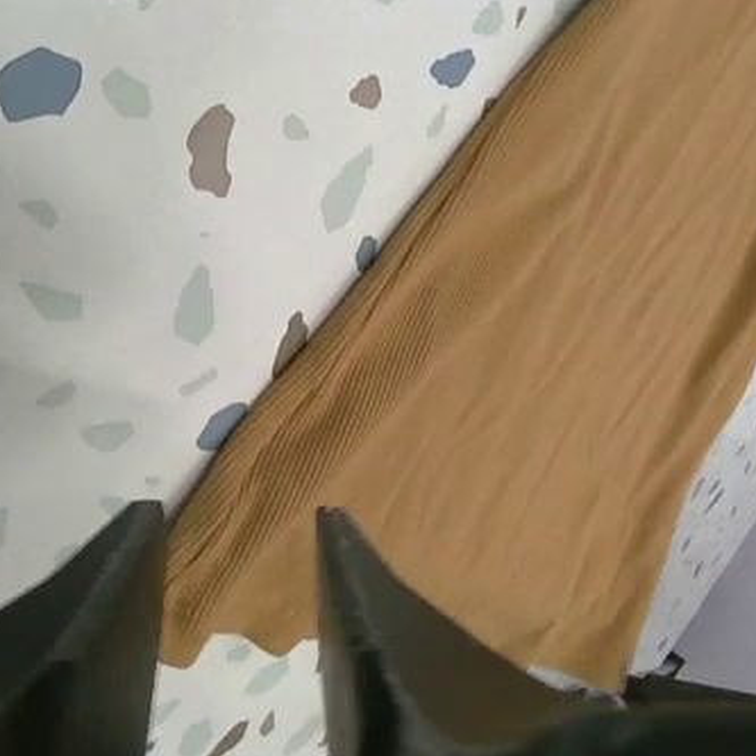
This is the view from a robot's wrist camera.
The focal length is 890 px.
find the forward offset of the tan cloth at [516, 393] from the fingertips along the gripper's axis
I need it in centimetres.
12 cm

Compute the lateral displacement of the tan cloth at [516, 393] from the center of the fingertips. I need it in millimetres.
90 mm right

